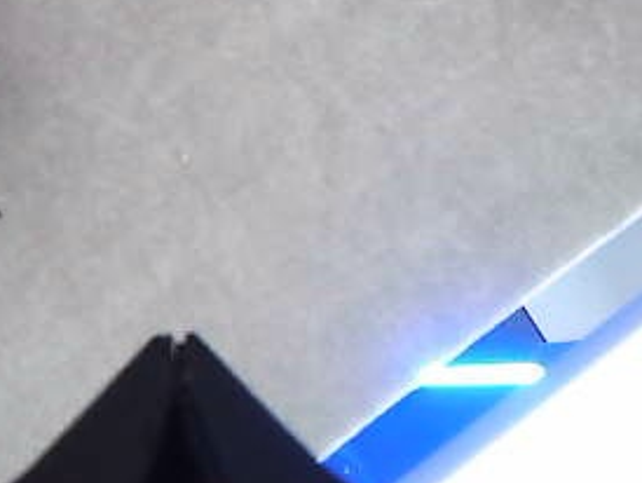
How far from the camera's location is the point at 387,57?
0.336 meters

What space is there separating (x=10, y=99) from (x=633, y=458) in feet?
0.733

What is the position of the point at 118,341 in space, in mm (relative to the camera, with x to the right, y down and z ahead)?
(-58, 29, 304)

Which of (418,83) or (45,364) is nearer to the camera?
(45,364)

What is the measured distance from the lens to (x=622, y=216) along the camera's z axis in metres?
0.360

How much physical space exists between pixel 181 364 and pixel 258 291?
197mm

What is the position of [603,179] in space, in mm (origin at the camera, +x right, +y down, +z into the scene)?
(90, -21, 359)

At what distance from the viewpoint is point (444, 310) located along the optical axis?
338 mm

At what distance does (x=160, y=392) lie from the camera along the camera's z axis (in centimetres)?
11.3

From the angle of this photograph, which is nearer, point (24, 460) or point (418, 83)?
point (24, 460)

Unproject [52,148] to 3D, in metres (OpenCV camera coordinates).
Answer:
(-0.077, -0.026, 0.300)

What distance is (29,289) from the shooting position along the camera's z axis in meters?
0.296

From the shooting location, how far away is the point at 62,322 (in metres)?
0.299

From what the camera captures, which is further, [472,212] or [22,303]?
[472,212]

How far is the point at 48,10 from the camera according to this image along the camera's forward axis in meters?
0.301

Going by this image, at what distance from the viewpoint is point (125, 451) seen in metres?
0.100

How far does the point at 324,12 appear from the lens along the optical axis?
0.330m

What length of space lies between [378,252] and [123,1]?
109mm

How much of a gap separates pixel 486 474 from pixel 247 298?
0.092 m

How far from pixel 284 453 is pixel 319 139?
0.233 metres

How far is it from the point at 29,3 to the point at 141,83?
0.040m

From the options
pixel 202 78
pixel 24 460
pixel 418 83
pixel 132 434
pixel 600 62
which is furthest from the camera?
pixel 600 62

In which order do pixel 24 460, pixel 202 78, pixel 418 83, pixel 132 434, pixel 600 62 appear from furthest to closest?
1. pixel 600 62
2. pixel 418 83
3. pixel 202 78
4. pixel 24 460
5. pixel 132 434
